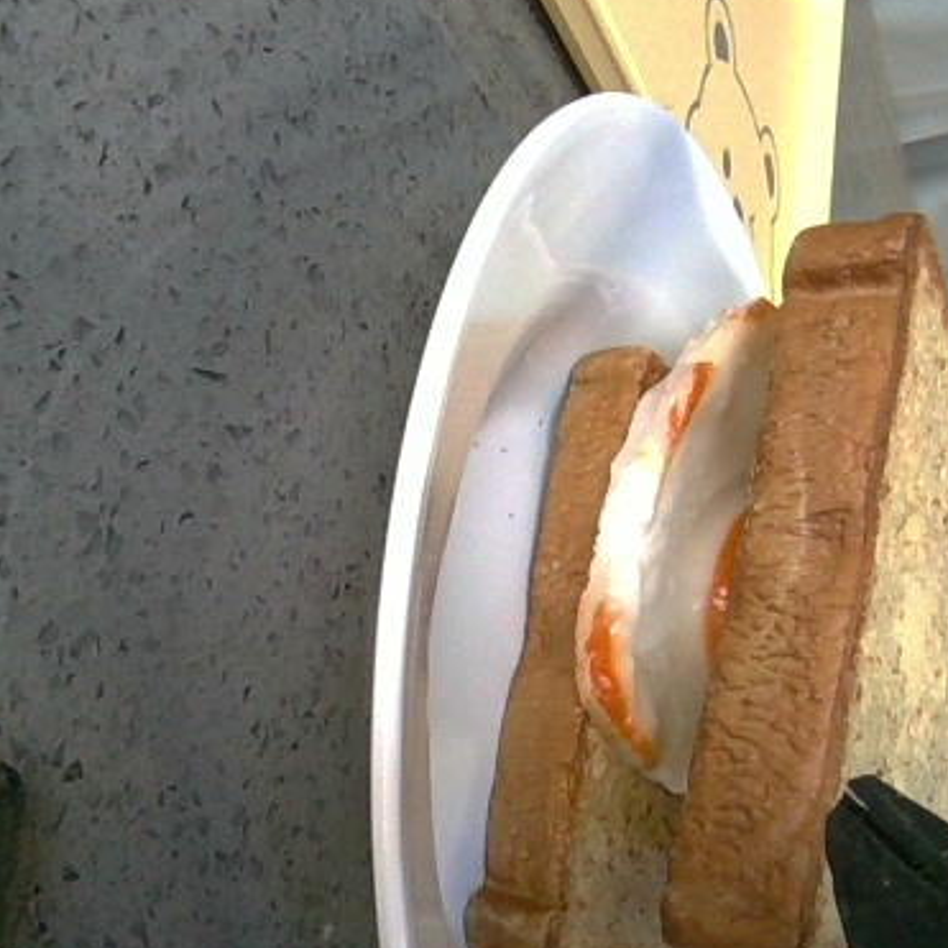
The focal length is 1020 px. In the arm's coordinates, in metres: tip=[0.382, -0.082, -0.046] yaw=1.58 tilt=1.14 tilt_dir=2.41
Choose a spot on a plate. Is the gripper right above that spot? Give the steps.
Plate: pixel (606, 241)
Where the gripper would land: (393, 802)
Offset right in the image ~ 0.063 m
Offset up in the image ~ 0.093 m
Image right, in the arm's axes = (cos(yaw), sin(yaw)) = (cos(1.58), sin(1.58)) = (-0.009, 1.000)
Image up, in the arm's axes = (-sin(yaw), cos(yaw)) = (-1.000, -0.009)
Move = offset right * image right + offset up * image up = 0.063 * (-0.009, 1.000) + 0.093 * (-1.000, -0.009) = (-0.094, 0.062) m
New position = tip + move = (0.382, -0.082) + (-0.094, 0.062) = (0.288, -0.020) m
Length of the move = sqrt((-0.094)**2 + 0.062**2) = 0.113 m
Lined up (within 0.02 m)? 0.113 >= 0.02, so no
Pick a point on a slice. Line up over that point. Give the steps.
Slice: pixel (872, 606)
Where the gripper would land: (393, 802)
Offset right in the image ~ 0.071 m
Offset up in the image ~ 0.029 m
Image right, in the arm's axes = (cos(yaw), sin(yaw)) = (cos(1.58), sin(1.58)) = (-0.009, 1.000)
Image up, in the arm's axes = (-sin(yaw), cos(yaw)) = (-1.000, -0.009)
Move = offset right * image right + offset up * image up = 0.071 * (-0.009, 1.000) + 0.029 * (-1.000, -0.009) = (-0.030, 0.071) m
New position = tip + move = (0.382, -0.082) + (-0.030, 0.071) = (0.352, -0.011) m
Length of the move = sqrt((-0.030)**2 + 0.071**2) = 0.077 m
Lined up before the move (within 0.02 m)? 0.077 >= 0.02, so no
